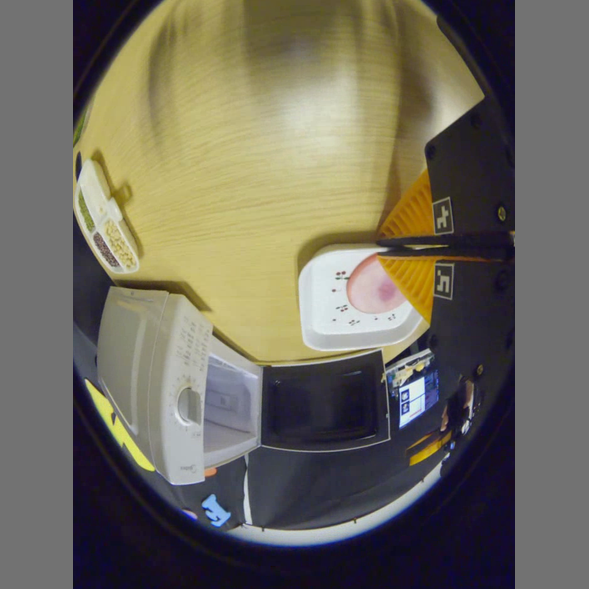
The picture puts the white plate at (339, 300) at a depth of 0.194 metres.
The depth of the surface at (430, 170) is 0.051 metres.
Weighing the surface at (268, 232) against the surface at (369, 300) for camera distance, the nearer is the surface at (268, 232).
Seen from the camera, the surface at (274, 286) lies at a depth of 0.195 metres.
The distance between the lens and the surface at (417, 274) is 0.087 metres.
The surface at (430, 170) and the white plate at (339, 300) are 0.153 metres apart.
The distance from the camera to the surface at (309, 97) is 0.056 metres.
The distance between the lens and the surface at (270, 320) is 0.272 metres.
